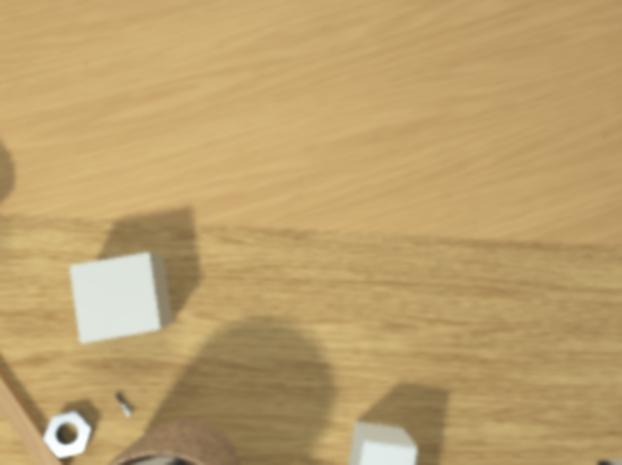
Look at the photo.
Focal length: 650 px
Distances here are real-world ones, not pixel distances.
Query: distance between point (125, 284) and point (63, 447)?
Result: 123 millimetres
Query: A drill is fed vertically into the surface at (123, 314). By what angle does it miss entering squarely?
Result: 0°
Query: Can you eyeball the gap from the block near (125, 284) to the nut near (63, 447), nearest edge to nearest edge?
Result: 51 millimetres
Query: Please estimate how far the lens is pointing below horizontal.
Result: 86°
